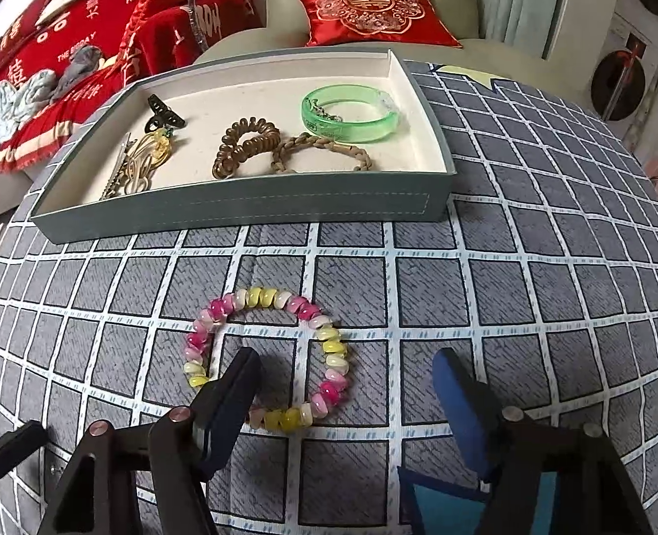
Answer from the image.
Looking through the camera, the point at 240,463 is about 98 millimetres away.
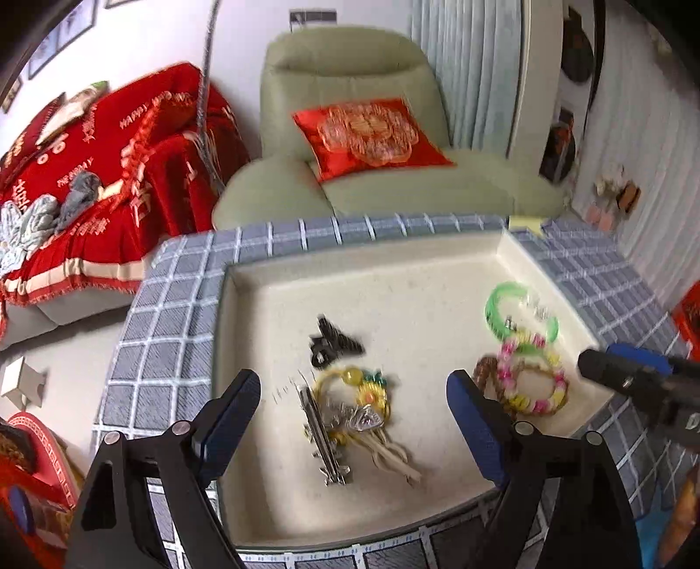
Looking through the camera, the point at 142,375 is about 165 millimetres away.
